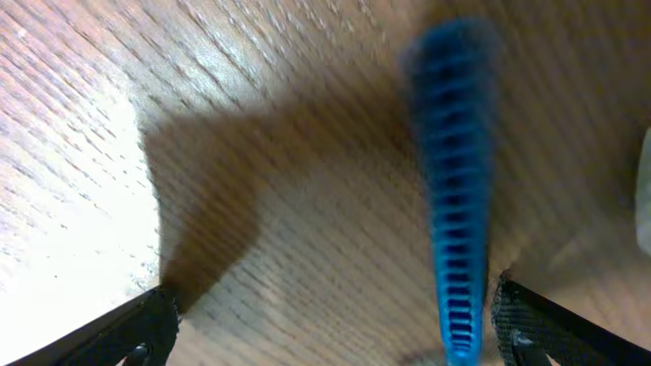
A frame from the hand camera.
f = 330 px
* **point (21, 266) camera range:** 9.0 centimeters.
* **dist point (145, 212) to point (21, 266):** 4.2 centimeters.
* **point (173, 252) depth (from camera):** 8.8 centimeters.
